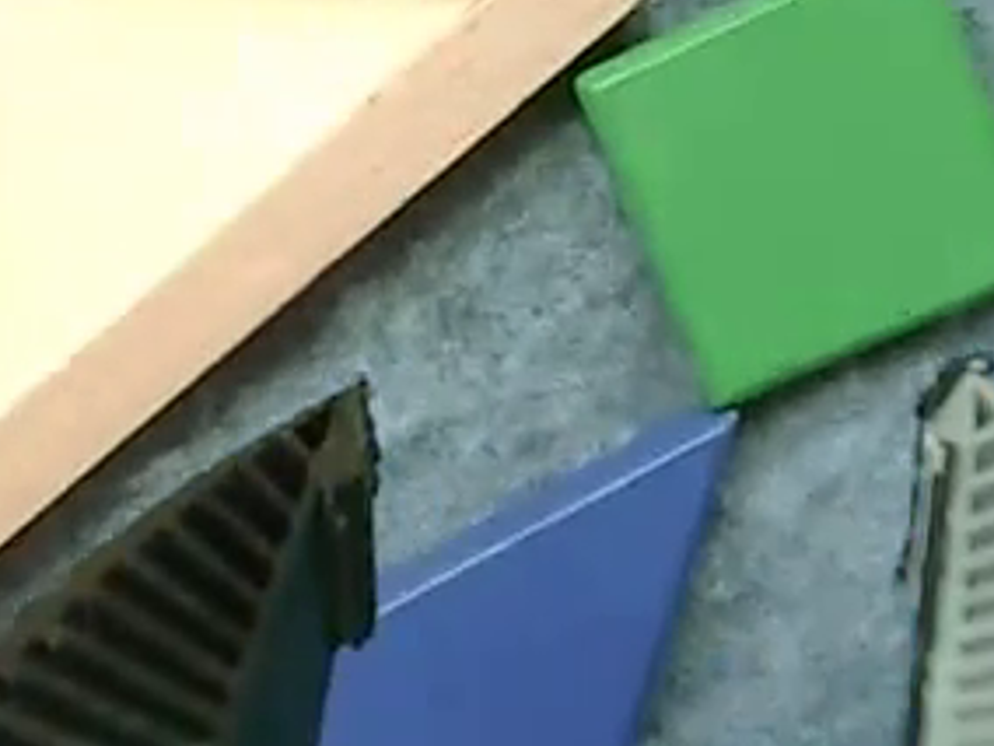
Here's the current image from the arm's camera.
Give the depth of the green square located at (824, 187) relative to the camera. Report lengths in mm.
148 millimeters

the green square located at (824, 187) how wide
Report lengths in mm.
34 millimeters

